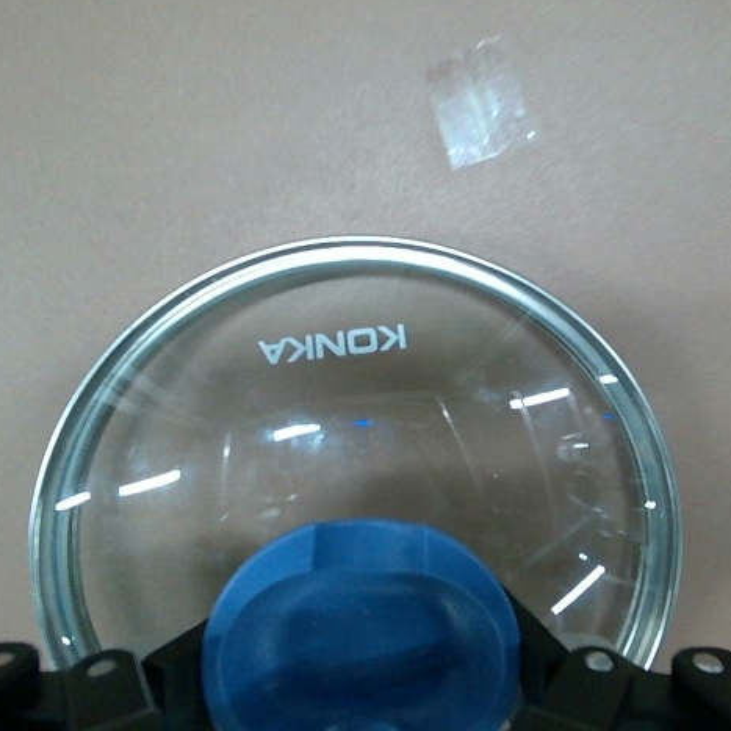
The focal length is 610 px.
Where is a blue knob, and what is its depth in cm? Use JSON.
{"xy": [367, 619], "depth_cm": 11.7}
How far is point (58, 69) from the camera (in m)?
0.163
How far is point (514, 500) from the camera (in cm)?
17.9
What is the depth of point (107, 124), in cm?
16.5
